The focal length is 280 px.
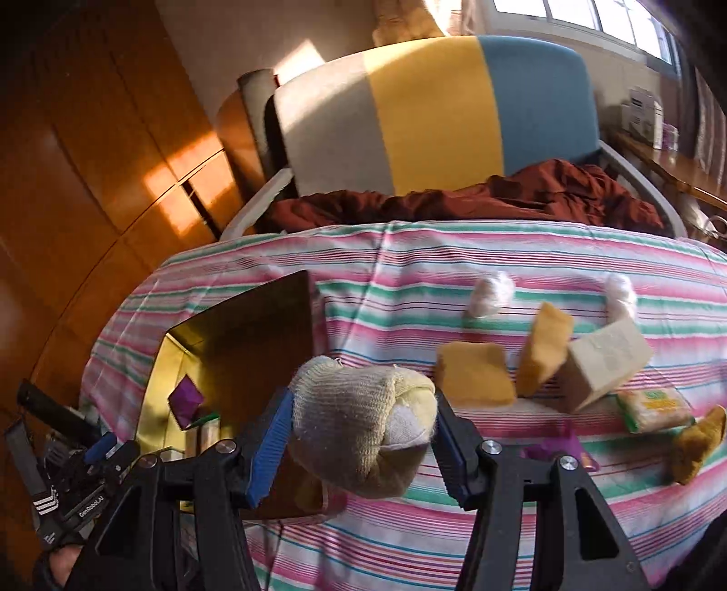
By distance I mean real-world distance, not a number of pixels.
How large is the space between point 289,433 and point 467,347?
181mm

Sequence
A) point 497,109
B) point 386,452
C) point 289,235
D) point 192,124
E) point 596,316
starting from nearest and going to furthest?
point 386,452, point 596,316, point 289,235, point 497,109, point 192,124

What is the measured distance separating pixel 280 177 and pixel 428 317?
87.7cm

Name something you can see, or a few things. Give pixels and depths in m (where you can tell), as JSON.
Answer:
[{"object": "chair", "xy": [432, 113], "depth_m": 0.677}, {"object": "rolled cream sock", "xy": [358, 418], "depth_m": 0.094}, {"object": "pale box", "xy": [604, 363]}, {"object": "green-wrapped snack", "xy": [654, 409]}, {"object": "purple packet", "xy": [559, 447], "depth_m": 0.161}]

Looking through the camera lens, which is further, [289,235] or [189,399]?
[289,235]

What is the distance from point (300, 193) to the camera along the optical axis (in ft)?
3.361

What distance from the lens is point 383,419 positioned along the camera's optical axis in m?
0.090

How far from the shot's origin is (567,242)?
12.54 inches

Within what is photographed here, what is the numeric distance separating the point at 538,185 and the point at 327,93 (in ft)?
2.445

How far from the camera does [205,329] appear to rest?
39.8cm

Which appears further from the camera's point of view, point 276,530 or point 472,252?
point 472,252

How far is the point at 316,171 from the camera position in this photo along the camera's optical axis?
0.937m

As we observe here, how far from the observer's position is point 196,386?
356mm

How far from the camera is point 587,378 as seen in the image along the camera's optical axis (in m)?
0.166

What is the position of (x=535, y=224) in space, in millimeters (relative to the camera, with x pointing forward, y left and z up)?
(358, -281, 147)

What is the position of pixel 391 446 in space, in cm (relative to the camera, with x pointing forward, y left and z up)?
(8.7, -1.1, -4.4)

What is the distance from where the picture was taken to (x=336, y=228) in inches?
19.26

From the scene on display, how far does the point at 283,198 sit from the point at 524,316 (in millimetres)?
962
